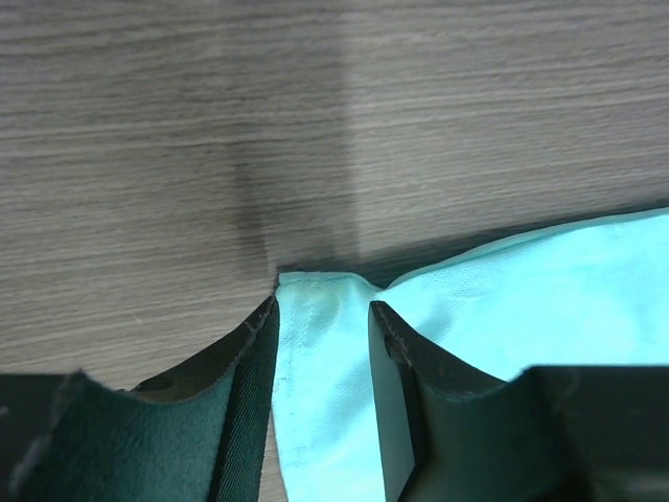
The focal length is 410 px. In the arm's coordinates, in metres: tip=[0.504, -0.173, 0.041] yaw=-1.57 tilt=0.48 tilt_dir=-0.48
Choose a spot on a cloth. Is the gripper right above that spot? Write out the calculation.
Cloth: pixel (324, 345)
Spot straight below the gripper: (316, 279)
Gap right in the image: about 0.003 m
Gap up in the image: about -0.033 m
Image right, in the arm's axes = (cos(yaw), sin(yaw)) = (cos(-1.57), sin(-1.57)) = (0.001, -1.000)
Image up, in the arm's axes = (-sin(yaw), cos(yaw)) = (1.000, 0.001)
Move = gap right * image right + gap up * image up = 0.003 * (0.001, -1.000) + (-0.033) * (1.000, 0.001) = (-0.033, -0.003) m
New position = tip + move = (0.504, -0.173) + (-0.033, -0.003) = (0.471, -0.176) m
Length of the move = sqrt((-0.033)^2 + (-0.003)^2) = 0.033 m
Lined up (within 0.02 m)? 0.033 >= 0.02, so no
